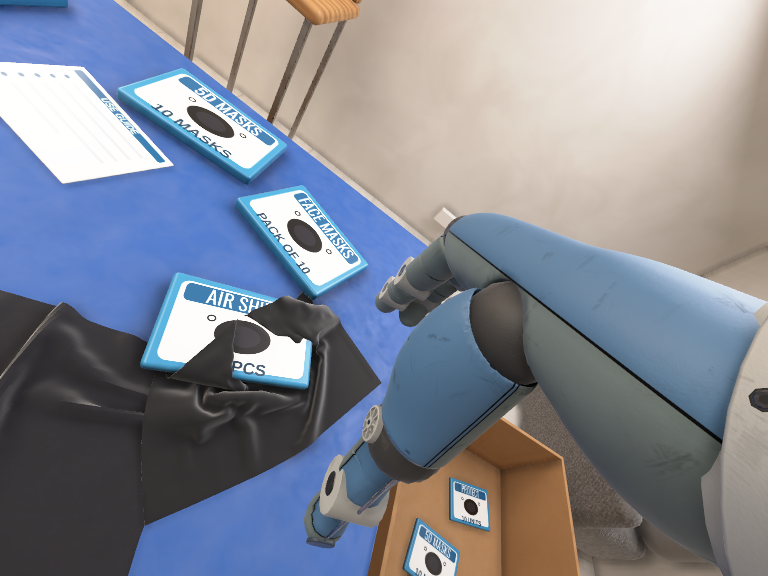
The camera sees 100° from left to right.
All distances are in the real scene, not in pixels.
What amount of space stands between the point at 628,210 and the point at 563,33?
3.299 feet

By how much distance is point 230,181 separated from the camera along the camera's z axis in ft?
1.931

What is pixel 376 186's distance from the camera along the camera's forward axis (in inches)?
84.29

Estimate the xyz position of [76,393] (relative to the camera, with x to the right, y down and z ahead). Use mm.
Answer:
(-310, 106, 324)

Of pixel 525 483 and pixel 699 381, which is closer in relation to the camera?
pixel 699 381

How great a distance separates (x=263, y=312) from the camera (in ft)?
1.522

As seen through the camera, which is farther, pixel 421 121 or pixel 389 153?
pixel 389 153

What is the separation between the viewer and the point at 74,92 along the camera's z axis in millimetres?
498

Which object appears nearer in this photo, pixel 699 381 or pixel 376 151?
pixel 699 381

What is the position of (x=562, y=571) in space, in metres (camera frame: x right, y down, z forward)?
(0.616, 0.979, 1.112)

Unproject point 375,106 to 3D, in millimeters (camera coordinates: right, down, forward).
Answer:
(-48, -1026, 1821)

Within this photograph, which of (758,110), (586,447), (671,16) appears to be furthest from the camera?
(758,110)

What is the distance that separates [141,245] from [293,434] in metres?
0.329

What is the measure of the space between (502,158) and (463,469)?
1.626 m

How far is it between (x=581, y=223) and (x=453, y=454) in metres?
2.225

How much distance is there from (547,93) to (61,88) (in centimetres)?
182.1

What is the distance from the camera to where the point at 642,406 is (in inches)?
2.61

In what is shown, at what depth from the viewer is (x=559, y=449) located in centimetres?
155.3

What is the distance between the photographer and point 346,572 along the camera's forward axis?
14.96 inches

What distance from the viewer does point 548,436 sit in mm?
1639

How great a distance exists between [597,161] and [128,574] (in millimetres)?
2196

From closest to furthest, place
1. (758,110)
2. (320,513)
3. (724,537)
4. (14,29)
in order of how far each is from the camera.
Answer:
(724,537)
(320,513)
(14,29)
(758,110)

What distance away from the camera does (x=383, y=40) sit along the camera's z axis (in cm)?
161.2
